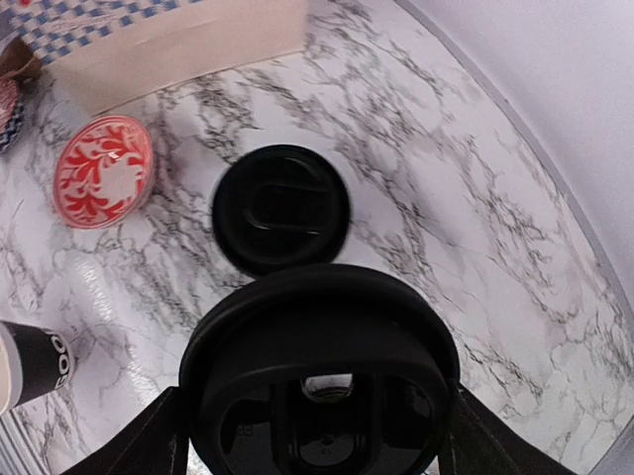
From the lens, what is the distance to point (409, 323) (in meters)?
0.085

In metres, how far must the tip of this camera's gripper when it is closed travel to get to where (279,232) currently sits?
0.116

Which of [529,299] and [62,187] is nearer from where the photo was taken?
[62,187]

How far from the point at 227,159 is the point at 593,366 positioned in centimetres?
49.8

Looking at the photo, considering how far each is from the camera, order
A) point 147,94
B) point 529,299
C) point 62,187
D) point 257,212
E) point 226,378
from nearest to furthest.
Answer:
point 226,378 → point 257,212 → point 62,187 → point 529,299 → point 147,94

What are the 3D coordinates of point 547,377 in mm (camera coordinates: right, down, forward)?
(266, 159, 295)

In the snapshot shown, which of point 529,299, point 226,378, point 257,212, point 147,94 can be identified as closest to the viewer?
point 226,378

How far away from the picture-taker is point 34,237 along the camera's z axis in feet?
1.013

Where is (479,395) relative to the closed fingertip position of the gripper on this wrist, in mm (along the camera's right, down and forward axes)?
(172, 110, 196)

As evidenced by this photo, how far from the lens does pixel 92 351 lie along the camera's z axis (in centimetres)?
28.5

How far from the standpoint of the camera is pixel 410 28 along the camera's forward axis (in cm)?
39.4

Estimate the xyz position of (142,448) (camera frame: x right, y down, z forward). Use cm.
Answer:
(-4.0, 5.1, 6.4)

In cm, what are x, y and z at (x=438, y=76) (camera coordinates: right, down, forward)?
(16.2, -19.8, 37.5)

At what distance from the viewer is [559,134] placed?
0.338 meters

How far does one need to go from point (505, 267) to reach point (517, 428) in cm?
18.0

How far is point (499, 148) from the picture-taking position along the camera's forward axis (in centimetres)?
35.5

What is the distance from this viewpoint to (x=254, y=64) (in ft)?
1.204

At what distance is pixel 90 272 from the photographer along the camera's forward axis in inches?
11.94

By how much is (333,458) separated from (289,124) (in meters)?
0.323

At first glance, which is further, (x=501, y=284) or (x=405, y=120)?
(x=405, y=120)

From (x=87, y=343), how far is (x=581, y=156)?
603 millimetres

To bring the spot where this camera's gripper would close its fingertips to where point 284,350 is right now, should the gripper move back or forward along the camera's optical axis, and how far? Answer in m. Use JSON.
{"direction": "back", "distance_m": 0.022}

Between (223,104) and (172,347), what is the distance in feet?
0.852

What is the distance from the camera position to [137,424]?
6.9 cm

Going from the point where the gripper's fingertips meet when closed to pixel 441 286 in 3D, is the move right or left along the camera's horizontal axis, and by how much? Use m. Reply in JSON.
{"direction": "right", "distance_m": 0.128}

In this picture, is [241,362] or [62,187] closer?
[241,362]

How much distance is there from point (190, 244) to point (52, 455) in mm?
302
